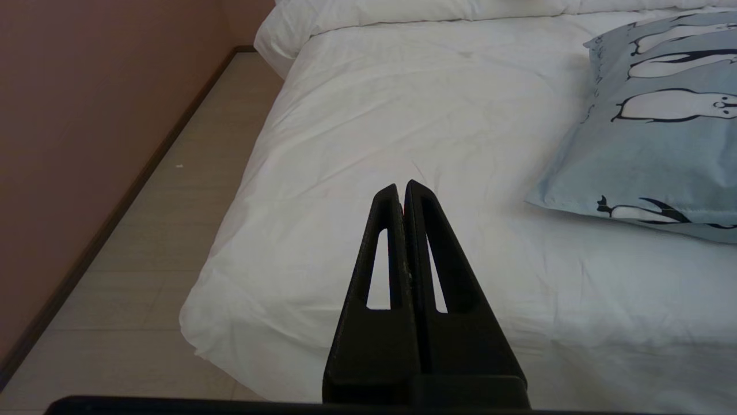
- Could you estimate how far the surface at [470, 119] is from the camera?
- 62.8cm.
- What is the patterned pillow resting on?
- It is resting on a bed.
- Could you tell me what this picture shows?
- A black gripper is held in front of a bed with white bedding and a penguin-patterned pillow, with a wall and a strip of floor to the left.
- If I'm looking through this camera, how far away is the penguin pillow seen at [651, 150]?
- 37.7cm.
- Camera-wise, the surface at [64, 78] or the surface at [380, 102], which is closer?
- The surface at [380, 102].
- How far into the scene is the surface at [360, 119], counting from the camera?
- 62.7cm.
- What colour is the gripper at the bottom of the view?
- The gripper is black.
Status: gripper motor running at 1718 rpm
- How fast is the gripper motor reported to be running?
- The gripper motor is reported to be running at 1718 rpm.
